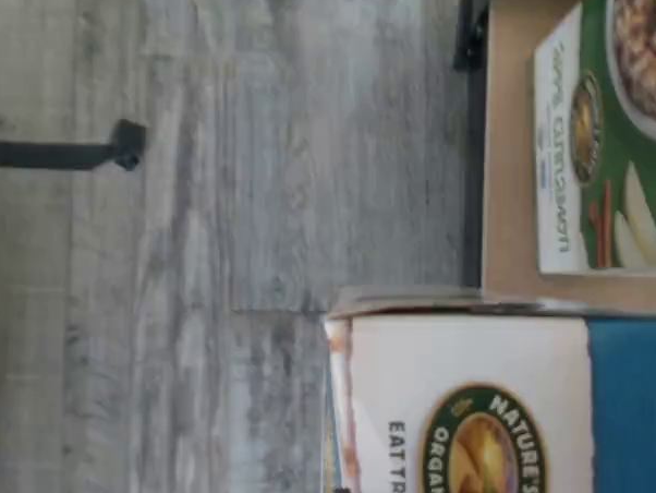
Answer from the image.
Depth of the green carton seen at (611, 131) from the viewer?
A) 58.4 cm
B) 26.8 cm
B

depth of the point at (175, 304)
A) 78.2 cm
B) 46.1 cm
B

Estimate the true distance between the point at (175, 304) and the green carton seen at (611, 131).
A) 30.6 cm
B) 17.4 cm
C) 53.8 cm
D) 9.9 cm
A

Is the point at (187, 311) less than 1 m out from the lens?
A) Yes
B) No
A

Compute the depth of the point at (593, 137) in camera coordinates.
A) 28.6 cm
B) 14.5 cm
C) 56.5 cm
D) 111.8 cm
A

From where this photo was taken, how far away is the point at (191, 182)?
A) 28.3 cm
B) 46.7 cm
B

